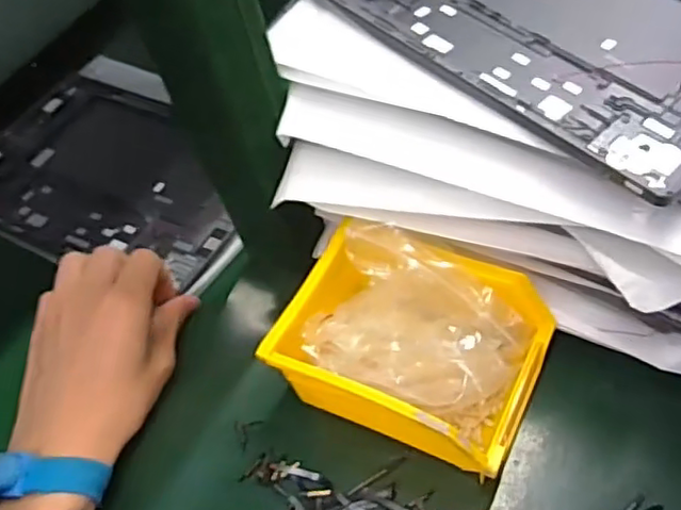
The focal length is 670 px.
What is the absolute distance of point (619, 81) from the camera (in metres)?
0.346

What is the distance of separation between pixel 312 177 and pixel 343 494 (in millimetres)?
184

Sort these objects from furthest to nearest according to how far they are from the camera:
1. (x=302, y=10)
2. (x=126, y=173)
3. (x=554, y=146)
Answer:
(x=126, y=173) → (x=302, y=10) → (x=554, y=146)

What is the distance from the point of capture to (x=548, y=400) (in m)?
0.430

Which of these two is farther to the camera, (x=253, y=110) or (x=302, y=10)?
(x=302, y=10)

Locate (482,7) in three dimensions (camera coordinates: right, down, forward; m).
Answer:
(0.083, -0.144, 0.393)

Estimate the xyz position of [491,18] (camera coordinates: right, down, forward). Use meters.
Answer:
(0.088, -0.136, 0.388)

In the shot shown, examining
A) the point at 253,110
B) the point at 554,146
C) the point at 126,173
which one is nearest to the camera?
the point at 554,146

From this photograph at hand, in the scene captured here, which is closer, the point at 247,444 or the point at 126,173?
the point at 247,444

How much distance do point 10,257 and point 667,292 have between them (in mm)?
522

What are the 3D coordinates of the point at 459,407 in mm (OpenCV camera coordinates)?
(73, 93, 399)

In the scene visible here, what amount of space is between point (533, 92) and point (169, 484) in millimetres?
303

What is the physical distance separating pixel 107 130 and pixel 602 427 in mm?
479

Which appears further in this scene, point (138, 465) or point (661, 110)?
point (138, 465)

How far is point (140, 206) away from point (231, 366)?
0.185 metres

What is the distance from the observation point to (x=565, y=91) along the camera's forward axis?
1.137 feet

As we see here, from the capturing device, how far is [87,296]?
1.379 feet

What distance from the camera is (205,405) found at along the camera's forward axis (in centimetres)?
43.1

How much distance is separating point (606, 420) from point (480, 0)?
0.274 meters

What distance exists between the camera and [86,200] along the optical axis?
1.894 ft

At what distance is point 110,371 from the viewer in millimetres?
402

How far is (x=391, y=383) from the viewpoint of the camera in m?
0.394

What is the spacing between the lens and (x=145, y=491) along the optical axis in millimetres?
404
